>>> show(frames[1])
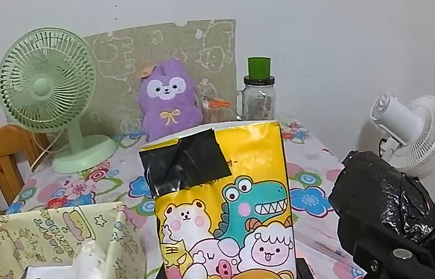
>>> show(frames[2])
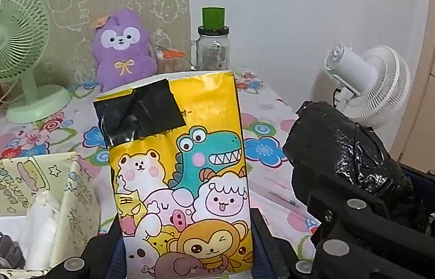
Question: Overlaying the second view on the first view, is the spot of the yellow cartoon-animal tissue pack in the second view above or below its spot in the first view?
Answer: above

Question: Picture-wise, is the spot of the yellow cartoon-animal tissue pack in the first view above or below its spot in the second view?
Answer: below

